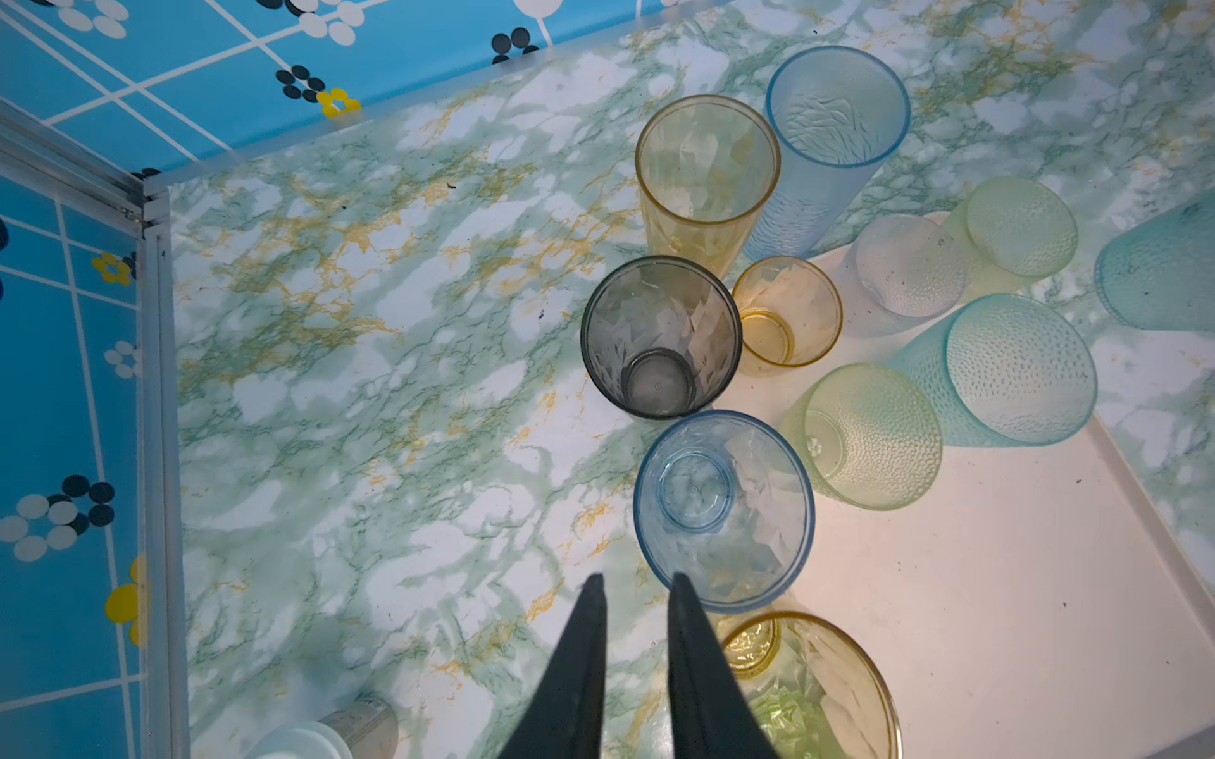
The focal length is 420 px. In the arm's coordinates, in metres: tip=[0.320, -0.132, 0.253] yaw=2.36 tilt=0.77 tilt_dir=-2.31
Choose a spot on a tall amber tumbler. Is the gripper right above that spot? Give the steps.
Tall amber tumbler: pixel (706, 146)
Where the gripper would land: (638, 545)
Error right in the picture ≈ 0.045 m
Error up in the picture ≈ 0.224 m
Picture right, in the arm's axes = (cos(yaw), sin(yaw)) = (cos(2.36), sin(2.36)) = (-0.710, 0.704)
Picture up, in the arm's axes = (-sin(yaw), cos(yaw)) = (-0.704, -0.710)
Move = error right × picture right + error up × picture up = 0.045 × (-0.710, 0.704) + 0.224 × (-0.704, -0.710) = (-0.190, -0.127) m
New position = tip + move = (0.320, -0.132) + (-0.190, -0.127) = (0.130, -0.259) m
Distance to move = √((-0.190)² + (-0.127)²) = 0.229 m
Lined up (within 0.02 m)? 0.229 ≥ 0.02, so no
